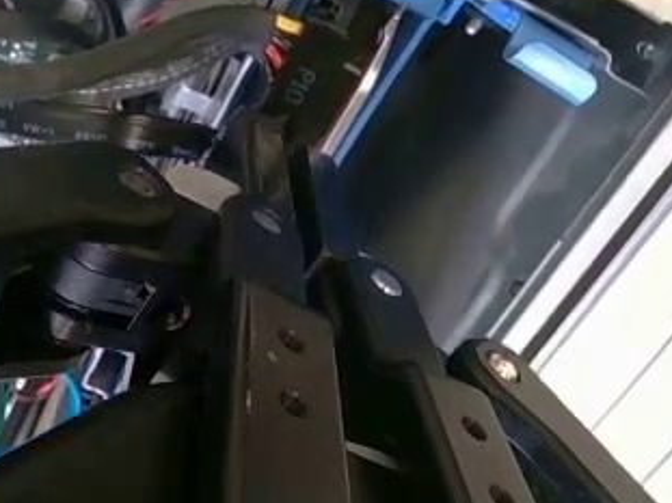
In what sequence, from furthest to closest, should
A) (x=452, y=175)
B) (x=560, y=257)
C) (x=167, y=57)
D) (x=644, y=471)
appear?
1. (x=644, y=471)
2. (x=452, y=175)
3. (x=560, y=257)
4. (x=167, y=57)

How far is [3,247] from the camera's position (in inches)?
3.51

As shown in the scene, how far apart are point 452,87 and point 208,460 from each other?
194 millimetres

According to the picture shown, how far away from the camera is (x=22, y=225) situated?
0.091 m

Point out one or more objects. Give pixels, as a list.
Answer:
- dark wire connector [290, 80]
- blue-framed disk [459, 9]

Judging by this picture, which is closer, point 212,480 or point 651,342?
point 212,480

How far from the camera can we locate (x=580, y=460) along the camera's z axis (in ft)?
0.355

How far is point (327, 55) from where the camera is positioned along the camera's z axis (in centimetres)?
15.6

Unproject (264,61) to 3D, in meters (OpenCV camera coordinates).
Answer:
(-0.013, -0.034, 0.150)

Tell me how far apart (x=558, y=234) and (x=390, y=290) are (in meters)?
0.061

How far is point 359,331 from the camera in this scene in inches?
4.41

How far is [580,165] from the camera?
177 mm

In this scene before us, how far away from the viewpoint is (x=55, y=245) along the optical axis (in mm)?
97

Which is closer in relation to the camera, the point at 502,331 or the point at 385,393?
the point at 385,393

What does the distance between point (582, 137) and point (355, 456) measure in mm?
107

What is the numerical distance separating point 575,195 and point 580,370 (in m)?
0.222

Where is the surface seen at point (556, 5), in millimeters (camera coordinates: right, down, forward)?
(39, -44, 155)

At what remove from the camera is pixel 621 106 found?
6.52 inches
